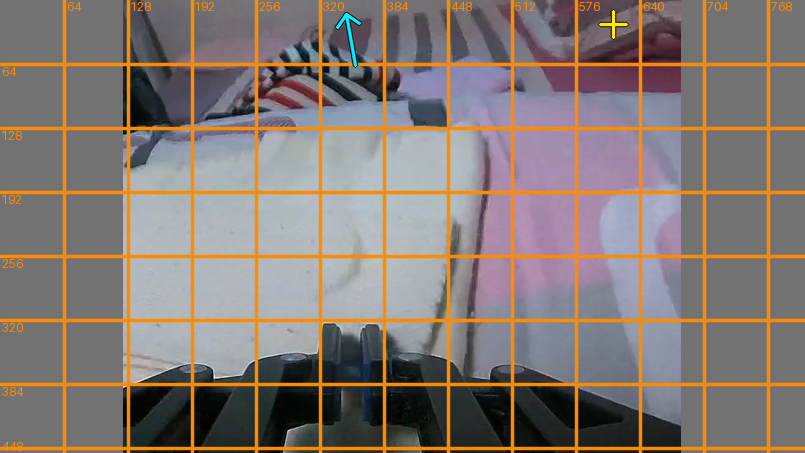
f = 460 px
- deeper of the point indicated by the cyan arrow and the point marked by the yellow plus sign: the point indicated by the cyan arrow
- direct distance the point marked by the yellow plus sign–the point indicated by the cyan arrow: 42.2 in
